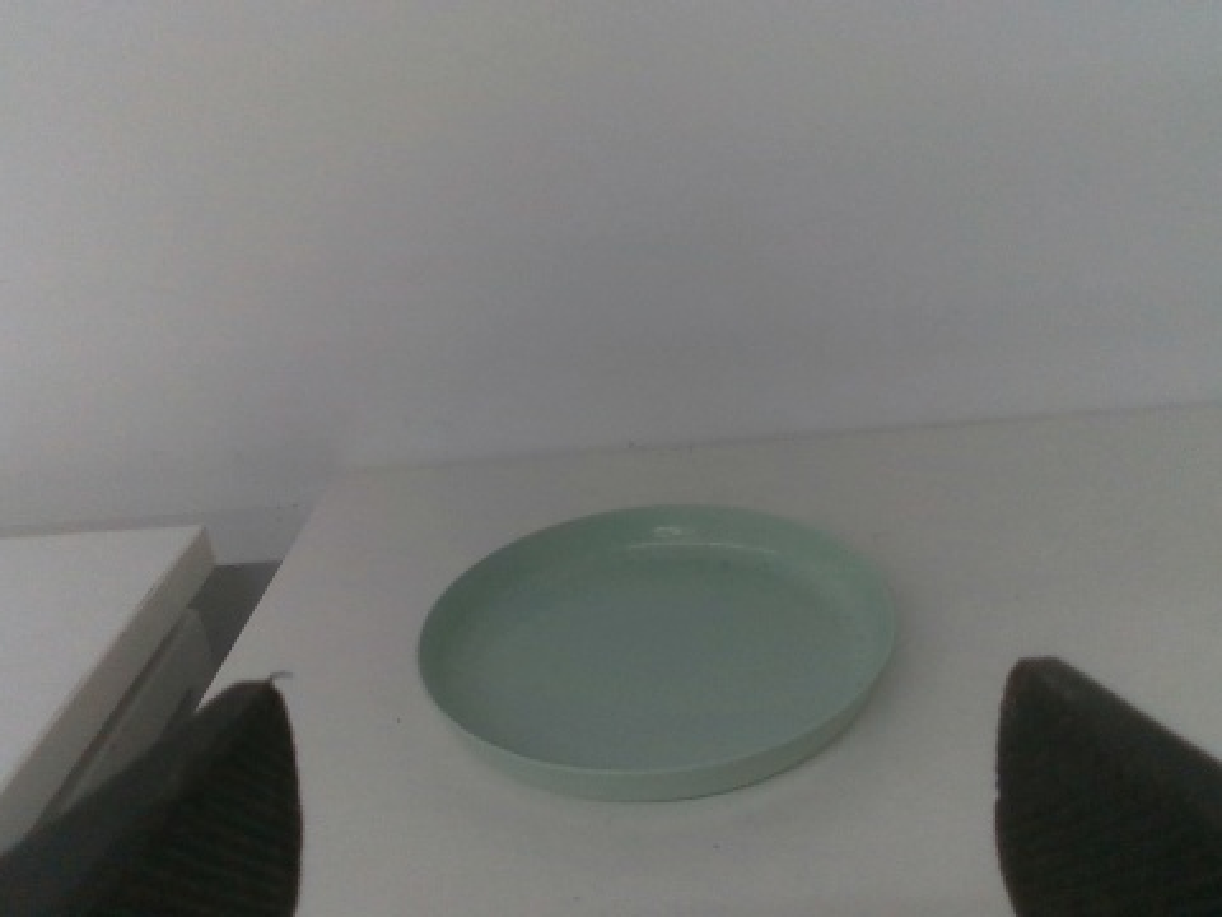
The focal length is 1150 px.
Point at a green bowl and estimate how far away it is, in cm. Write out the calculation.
Location: (653, 648)
Edges: (418, 653), (887, 653)
Size in pixels = 887 - 418 = 469 px
True size ~ 17.7 cm
Distance = focal length * true size / size in pixels = 1150 * 17.7 / 469 = 43.4 cm
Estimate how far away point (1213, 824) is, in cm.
8.3
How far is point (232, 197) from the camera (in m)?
0.589
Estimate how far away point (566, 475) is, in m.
0.622
